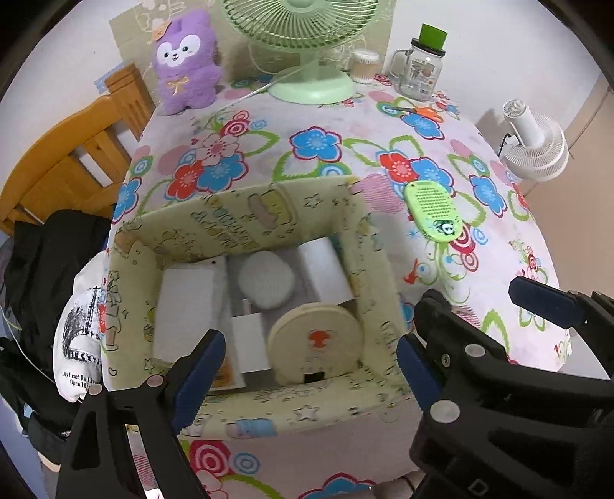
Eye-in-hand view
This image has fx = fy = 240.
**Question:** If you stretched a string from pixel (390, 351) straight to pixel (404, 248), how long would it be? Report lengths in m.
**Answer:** 0.152 m

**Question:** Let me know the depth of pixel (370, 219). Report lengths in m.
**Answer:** 0.149 m

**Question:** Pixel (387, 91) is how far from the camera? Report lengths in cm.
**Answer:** 38.2 cm

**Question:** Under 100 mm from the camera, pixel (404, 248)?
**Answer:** No

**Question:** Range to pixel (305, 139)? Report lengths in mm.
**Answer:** 309 mm

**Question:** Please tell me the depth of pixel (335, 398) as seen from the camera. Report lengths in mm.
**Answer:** 119 mm

